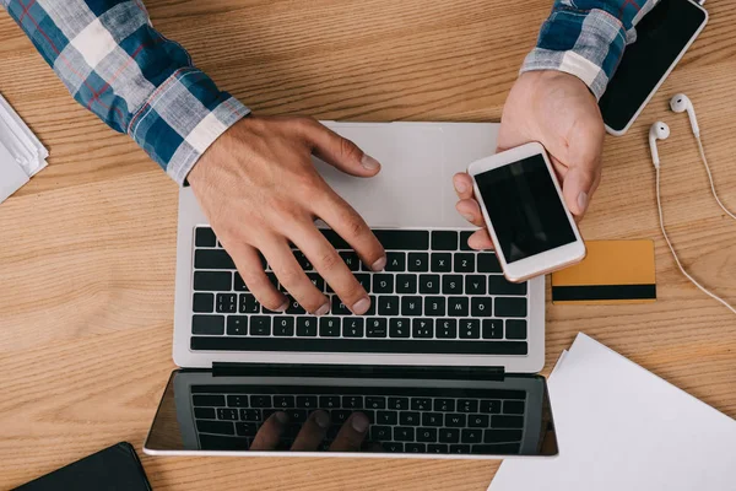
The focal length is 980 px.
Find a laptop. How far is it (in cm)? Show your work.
Position in the image: (379, 357)
Endpoints: (169, 379), (541, 284)
Size in pixels = √((541 − 169)² + (379 − 284)²) = 384 px
Actual size ≈ 31.3 cm
Depth = focal length × actual size / size in pixels = 980 × 31.3 / 384 = 79.9 cm
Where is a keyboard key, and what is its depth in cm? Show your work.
Position in the image: (402, 239)
Endpoints: (375, 237), (428, 242)
Size in pixels = √((428 − 375)² + (242 − 237)²) = 53 px
Actual size ≈ 4.4 cm
Depth = focal length × actual size / size in pixels = 980 × 4.4 / 53 = 81.4 cm
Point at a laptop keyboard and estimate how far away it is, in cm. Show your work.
Position in the image: (399, 293)
Endpoints: (193, 303), (526, 298)
Size in pixels = √((526 − 193)² + (303 − 298)²) = 333 px
Actual size ≈ 27.3 cm
Depth = focal length × actual size / size in pixels = 980 × 27.3 / 333 = 80.3 cm
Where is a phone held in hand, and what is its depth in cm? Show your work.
Position in the image: (526, 212)
Endpoints: (501, 152), (551, 271)
Size in pixels = √((551 − 501)² + (271 − 152)²) = 129 px
Actual size ≈ 10.2 cm
Depth = focal length × actual size / size in pixels = 980 × 10.2 / 129 = 77.5 cm
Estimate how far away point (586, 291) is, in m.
0.822
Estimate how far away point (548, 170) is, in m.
0.784
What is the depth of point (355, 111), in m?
0.845
